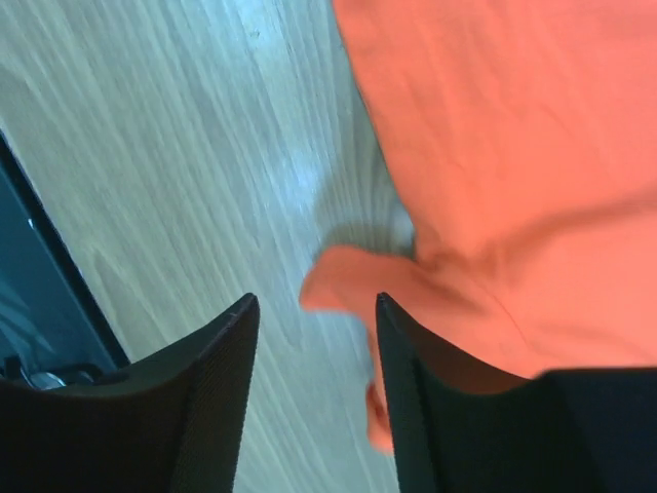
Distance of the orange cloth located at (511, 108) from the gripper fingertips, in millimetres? It's 112 millimetres.
